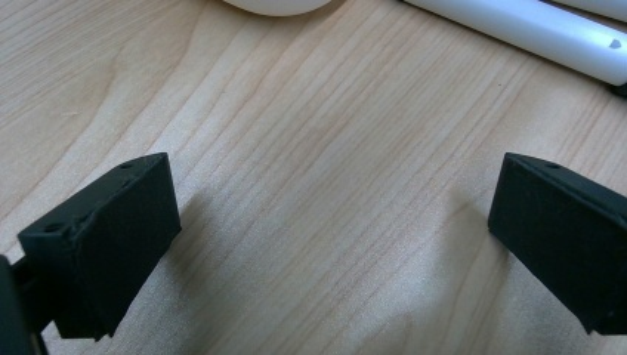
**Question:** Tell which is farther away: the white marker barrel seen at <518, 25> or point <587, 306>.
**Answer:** the white marker barrel seen at <518, 25>

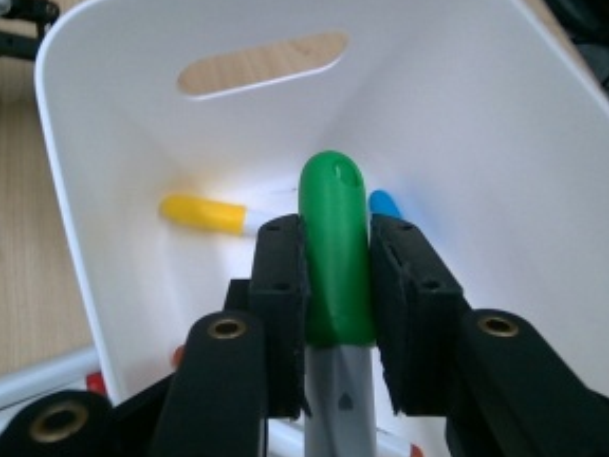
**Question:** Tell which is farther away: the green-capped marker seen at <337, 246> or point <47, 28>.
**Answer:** point <47, 28>

